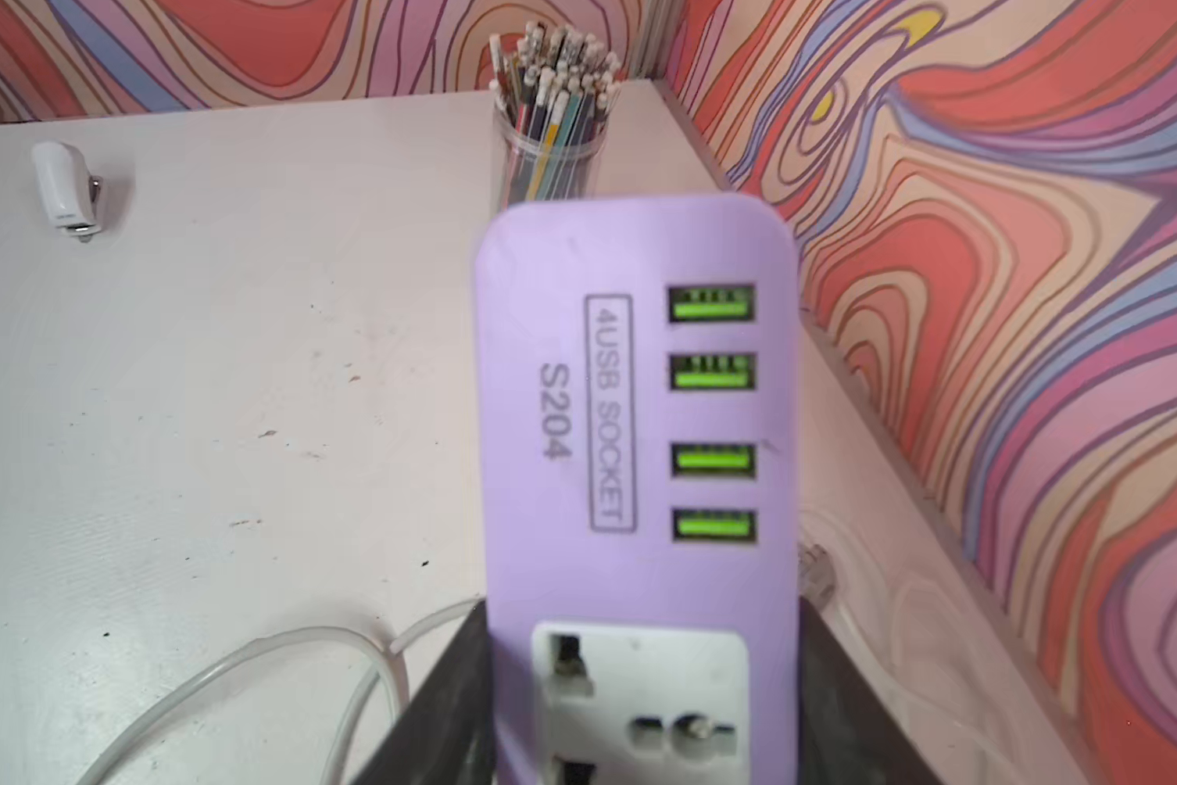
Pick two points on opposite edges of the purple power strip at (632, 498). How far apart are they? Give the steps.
Actual size ≈ 5.1 cm
Edges: (484, 501), (796, 496)
Size in pixels = √((796 − 484)² + (501 − 496)²) = 312 px
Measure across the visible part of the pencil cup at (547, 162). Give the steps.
Actual size ≈ 7.8 cm
Edges: (492, 161), (596, 163)
Size in pixels = √((596 − 492)² + (163 − 161)²) = 104 px
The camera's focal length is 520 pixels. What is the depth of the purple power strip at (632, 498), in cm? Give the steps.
Distance = focal length × actual size ÷ size in pixels = 520 × 5.1 ÷ 312 = 8.5 cm
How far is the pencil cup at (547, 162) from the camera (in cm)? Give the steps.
Distance = focal length × actual size ÷ size in pixels = 520 × 7.8 ÷ 104 = 39.0 cm
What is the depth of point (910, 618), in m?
0.41
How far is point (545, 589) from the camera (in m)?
0.09
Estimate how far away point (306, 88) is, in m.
0.57
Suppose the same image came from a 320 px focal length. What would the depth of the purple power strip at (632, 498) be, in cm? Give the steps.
Distance = focal length × actual size ÷ size in pixels = 320 × 5.1 ÷ 312 = 5.2 cm
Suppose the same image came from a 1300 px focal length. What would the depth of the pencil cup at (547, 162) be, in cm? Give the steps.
Distance = focal length × actual size ÷ size in pixels = 1300 × 7.8 ÷ 104 = 97.5 cm
